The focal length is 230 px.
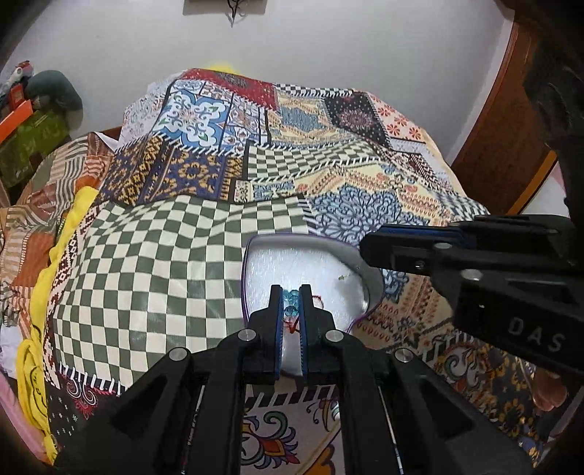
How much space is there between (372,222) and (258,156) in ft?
0.712

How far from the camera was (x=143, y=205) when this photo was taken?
0.211 meters

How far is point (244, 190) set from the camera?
26.4 centimetres

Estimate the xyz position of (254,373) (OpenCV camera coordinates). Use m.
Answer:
(-0.013, 0.047, 0.065)

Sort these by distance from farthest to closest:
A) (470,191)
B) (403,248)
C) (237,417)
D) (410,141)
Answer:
(470,191) → (410,141) → (403,248) → (237,417)

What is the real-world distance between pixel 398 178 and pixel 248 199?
0.192m

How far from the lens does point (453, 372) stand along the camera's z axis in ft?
0.350

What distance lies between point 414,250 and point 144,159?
31.2 centimetres

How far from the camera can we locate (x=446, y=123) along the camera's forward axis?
4.692 feet

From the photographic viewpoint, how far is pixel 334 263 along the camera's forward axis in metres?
0.166

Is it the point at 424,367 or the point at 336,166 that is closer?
the point at 424,367

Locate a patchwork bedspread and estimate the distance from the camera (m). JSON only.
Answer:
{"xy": [204, 256], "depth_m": 0.170}

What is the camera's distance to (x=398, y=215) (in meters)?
0.221

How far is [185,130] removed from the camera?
0.302 m

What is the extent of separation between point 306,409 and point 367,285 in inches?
3.94

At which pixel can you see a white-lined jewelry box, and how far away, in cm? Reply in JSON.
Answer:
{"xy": [255, 269], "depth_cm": 15.4}

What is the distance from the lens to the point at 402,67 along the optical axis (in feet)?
3.385

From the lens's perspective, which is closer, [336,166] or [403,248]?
[403,248]

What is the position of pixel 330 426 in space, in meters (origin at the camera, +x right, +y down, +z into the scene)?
(0.025, 0.129, 0.109)
